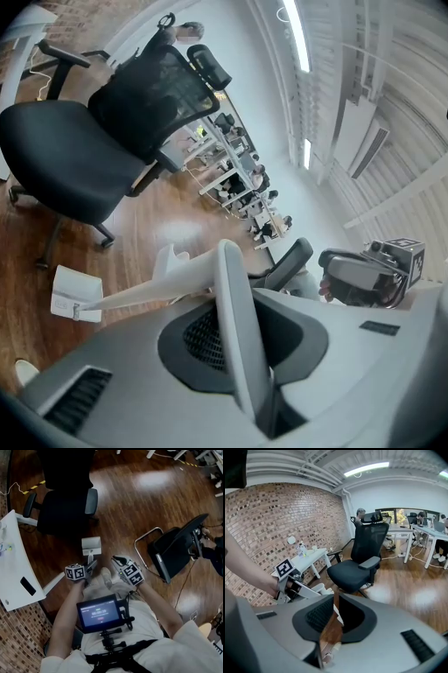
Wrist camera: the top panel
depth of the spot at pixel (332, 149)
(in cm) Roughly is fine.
209 centimetres
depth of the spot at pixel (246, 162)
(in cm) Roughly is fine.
208 centimetres
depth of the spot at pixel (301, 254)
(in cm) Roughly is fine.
51 centimetres
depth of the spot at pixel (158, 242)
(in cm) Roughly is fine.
103 centimetres
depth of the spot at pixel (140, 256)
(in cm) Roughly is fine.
84 centimetres
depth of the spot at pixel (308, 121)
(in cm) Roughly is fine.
260 centimetres
